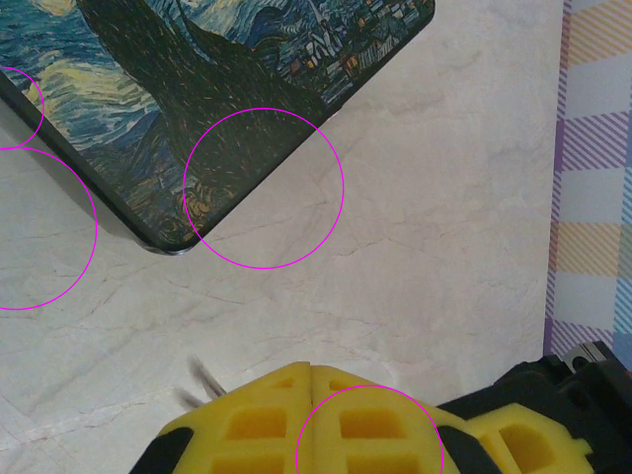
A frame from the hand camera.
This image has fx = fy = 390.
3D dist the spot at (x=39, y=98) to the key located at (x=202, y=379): 199 mm
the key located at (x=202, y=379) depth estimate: 265 mm
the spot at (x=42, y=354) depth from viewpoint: 205 mm
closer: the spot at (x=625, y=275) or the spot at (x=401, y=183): the spot at (x=401, y=183)
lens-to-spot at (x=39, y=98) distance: 128 mm
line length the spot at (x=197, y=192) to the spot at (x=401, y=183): 259 mm
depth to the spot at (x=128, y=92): 145 mm
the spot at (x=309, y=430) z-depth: 62 mm
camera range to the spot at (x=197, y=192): 164 mm
